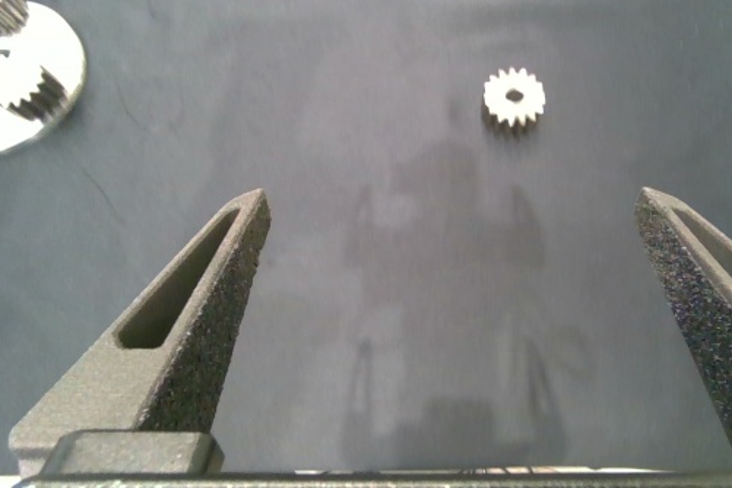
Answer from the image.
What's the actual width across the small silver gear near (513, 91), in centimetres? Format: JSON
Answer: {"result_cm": 4.1}
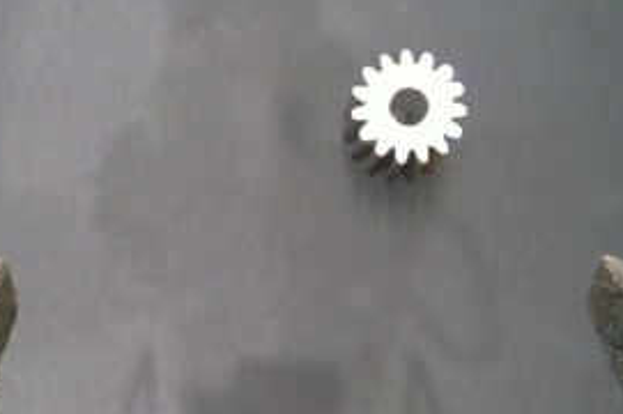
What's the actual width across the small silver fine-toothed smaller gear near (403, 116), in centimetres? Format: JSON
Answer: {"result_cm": 3.9}
